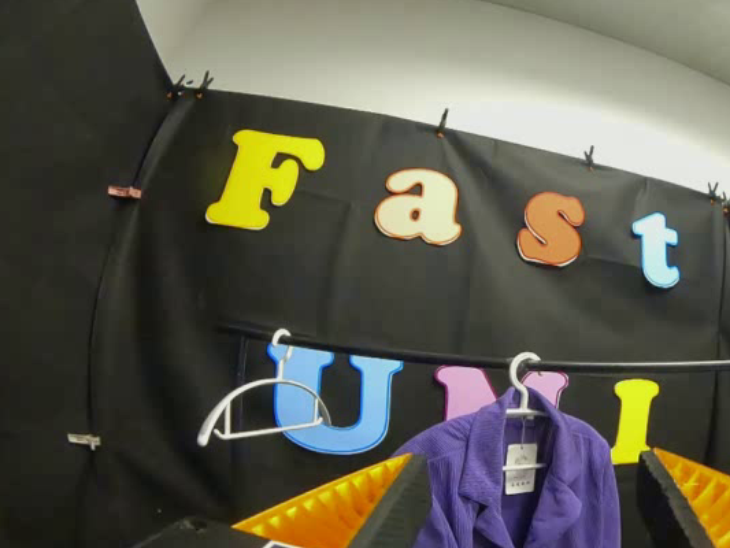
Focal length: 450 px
Q: Camera-to-black rail at x=618, y=366 range? (in feet)
A: 1.7 ft.
Q: Estimate how far from the lens the purple jacket at x=507, y=545 is. (in feet)
A: 1.6 ft.
Q: Which is the far one, the surface at x=690, y=158 or the surface at x=726, y=307?
A: The surface at x=690, y=158.
